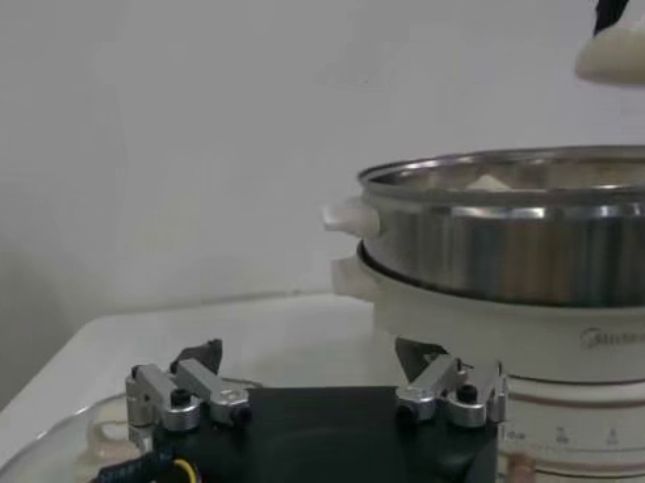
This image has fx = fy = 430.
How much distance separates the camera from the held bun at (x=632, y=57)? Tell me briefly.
35.7 cm from the camera.

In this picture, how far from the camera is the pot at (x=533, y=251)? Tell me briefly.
The pot at (x=533, y=251) sits about 26.7 cm away.

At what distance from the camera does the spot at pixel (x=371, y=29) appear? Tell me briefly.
Roughly 61.3 cm.

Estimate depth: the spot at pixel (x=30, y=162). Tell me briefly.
Estimated at 60.5 cm.

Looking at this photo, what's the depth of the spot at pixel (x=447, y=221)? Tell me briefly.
The camera is 28.9 cm from the spot at pixel (x=447, y=221).

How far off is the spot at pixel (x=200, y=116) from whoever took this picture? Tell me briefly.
The spot at pixel (x=200, y=116) sits about 61.8 cm away.

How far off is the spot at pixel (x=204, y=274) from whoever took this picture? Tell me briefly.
Its depth is about 68.2 cm.

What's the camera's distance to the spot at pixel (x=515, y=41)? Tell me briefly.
About 64.2 cm.

